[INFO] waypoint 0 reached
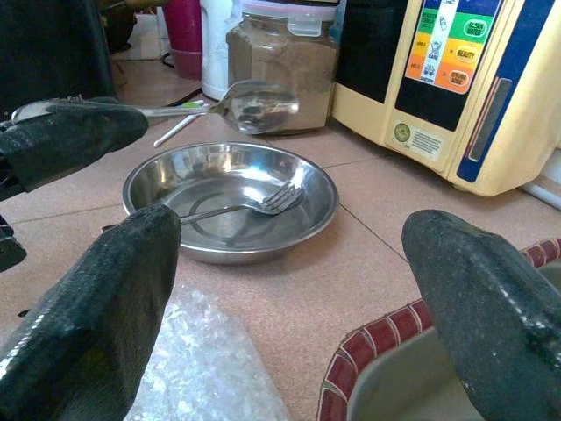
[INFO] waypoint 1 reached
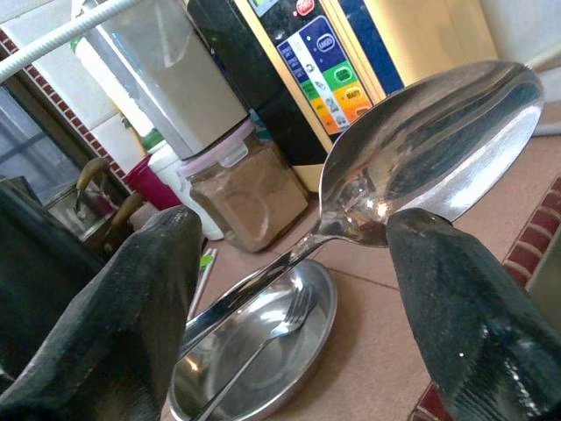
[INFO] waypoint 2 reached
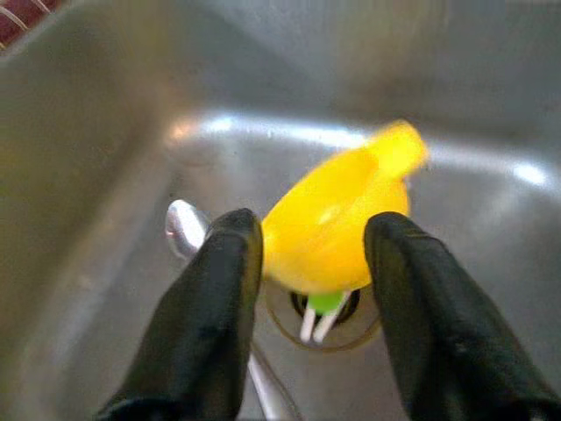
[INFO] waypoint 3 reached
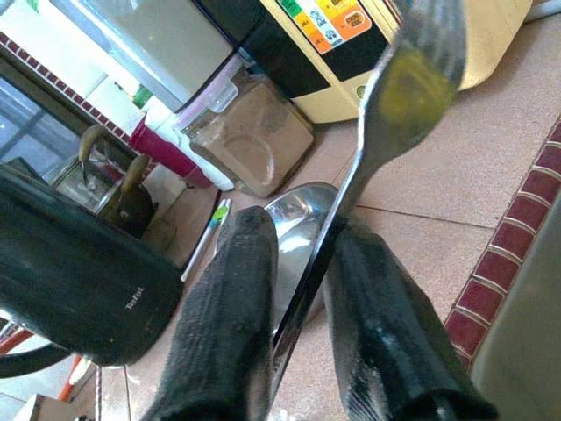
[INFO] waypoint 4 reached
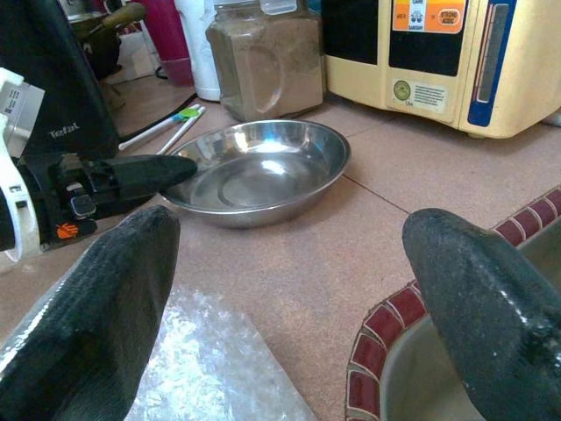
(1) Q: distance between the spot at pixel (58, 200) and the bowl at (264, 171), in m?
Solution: 0.170
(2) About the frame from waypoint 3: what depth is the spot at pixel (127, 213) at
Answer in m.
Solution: 0.579
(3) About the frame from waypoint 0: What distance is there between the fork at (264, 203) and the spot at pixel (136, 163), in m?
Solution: 0.144
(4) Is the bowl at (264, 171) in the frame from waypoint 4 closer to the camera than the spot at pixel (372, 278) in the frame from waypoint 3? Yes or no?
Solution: no
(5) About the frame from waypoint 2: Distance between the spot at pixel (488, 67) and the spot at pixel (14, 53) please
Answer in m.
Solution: 0.292
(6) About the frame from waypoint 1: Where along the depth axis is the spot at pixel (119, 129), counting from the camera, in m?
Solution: 0.842
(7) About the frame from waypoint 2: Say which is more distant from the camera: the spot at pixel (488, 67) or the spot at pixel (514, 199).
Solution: spot at pixel (514, 199)
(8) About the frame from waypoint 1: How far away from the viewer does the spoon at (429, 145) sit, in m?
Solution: 0.126
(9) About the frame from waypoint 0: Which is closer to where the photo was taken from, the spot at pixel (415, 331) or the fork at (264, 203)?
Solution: spot at pixel (415, 331)
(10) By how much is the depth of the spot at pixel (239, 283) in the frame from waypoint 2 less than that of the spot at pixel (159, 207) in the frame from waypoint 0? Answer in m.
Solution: 0.031
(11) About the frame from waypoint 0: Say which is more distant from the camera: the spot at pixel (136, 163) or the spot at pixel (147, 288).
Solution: spot at pixel (136, 163)
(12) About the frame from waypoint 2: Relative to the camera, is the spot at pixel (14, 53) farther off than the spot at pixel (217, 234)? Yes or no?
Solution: yes
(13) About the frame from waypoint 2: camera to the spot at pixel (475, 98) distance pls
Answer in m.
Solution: 0.244
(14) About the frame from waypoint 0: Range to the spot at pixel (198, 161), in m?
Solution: 0.335
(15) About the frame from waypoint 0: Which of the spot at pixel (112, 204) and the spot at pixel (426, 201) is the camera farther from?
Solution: spot at pixel (426, 201)
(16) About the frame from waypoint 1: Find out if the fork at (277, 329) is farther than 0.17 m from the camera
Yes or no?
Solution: yes
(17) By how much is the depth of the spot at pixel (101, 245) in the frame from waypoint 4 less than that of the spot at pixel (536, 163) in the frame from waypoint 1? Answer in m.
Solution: 0.235
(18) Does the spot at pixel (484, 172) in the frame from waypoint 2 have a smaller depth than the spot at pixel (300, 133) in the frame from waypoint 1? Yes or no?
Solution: yes
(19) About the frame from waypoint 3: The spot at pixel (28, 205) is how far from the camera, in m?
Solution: 0.389
